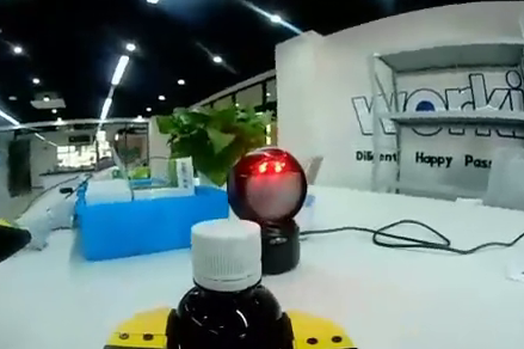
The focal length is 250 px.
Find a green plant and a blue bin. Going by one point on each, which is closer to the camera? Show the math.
Green plant: pixel (216, 136), depth ≈ 59.6 cm
Blue bin: pixel (139, 226), depth ≈ 31.7 cm
Depths: 31.7 < 59.6
Closer to the camera: blue bin
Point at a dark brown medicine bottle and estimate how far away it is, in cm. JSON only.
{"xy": [229, 316], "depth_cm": 8.8}
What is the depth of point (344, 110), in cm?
255.4
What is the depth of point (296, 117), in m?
3.107
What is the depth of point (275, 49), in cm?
326.7
